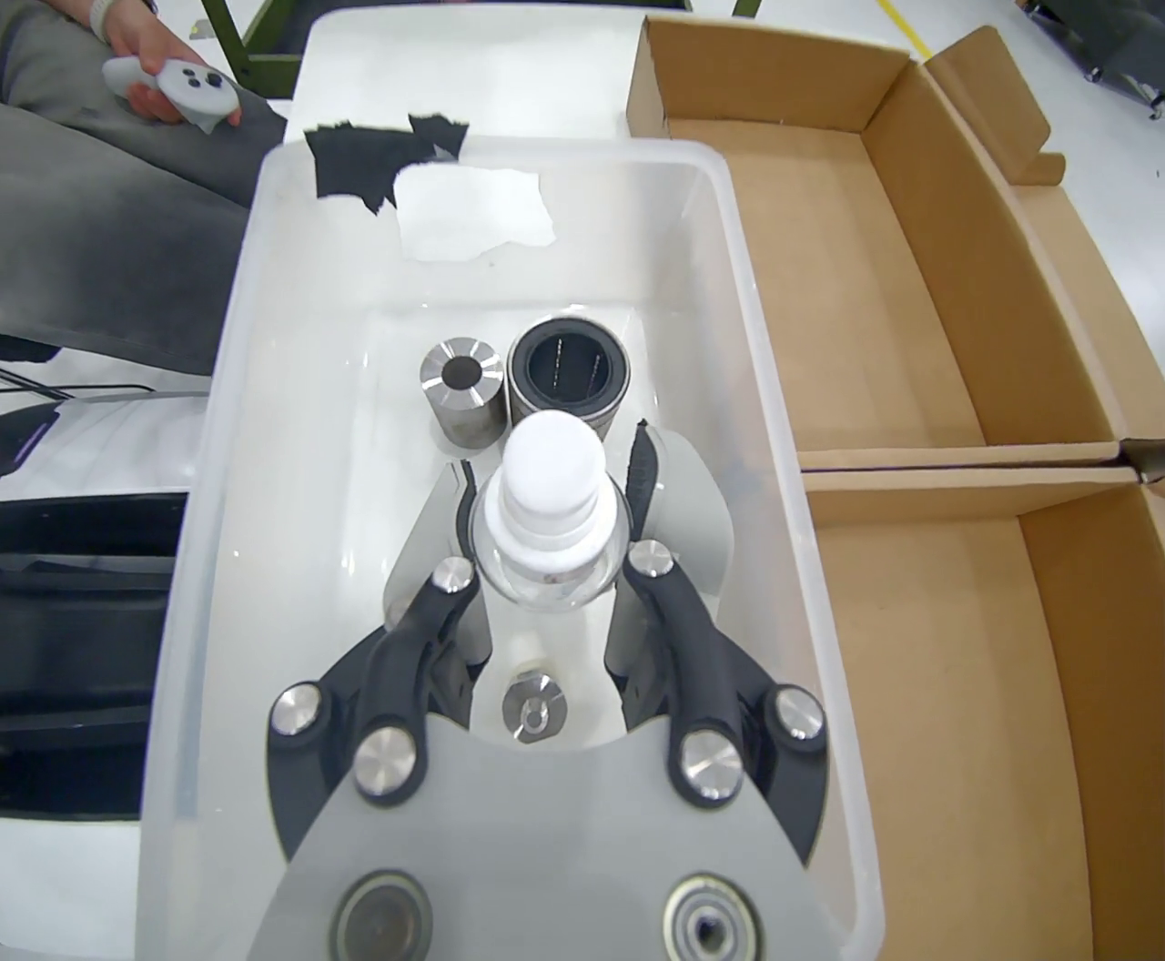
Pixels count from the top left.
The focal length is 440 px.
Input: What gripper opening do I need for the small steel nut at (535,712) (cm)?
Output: 2.4 cm
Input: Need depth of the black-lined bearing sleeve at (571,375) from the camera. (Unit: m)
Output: 0.204 m
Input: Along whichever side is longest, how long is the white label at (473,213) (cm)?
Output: 7.2 cm
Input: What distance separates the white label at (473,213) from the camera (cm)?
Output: 21.1 cm
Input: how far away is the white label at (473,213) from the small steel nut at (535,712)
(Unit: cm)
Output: 22.3 cm
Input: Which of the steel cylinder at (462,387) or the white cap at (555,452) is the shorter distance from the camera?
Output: the white cap
